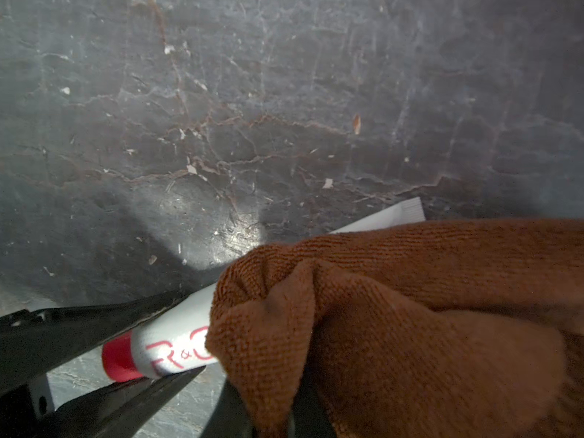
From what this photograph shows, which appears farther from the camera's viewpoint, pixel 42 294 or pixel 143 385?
pixel 42 294

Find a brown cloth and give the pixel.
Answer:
(395, 323)

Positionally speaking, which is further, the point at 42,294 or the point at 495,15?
the point at 42,294

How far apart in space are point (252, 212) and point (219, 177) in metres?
0.02

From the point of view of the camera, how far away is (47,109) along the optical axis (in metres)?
0.11

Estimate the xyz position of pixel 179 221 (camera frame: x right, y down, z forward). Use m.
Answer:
(-0.058, 0.001, 0.121)

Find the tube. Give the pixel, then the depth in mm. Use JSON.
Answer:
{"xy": [170, 352], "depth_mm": 107}

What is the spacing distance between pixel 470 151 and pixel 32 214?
0.733 feet

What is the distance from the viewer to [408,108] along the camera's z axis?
3.98 inches

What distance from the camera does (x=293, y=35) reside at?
9.6 cm

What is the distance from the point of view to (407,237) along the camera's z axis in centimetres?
9.6

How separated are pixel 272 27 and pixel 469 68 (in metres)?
0.07

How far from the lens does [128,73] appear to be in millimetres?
104

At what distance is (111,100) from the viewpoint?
10.7 centimetres

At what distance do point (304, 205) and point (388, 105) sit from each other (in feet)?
0.16

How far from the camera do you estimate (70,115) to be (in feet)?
0.36

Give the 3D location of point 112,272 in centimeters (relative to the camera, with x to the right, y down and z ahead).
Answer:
(-10.5, 2.9, 13.4)

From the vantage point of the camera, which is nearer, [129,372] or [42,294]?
[129,372]

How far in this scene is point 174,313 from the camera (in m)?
0.11
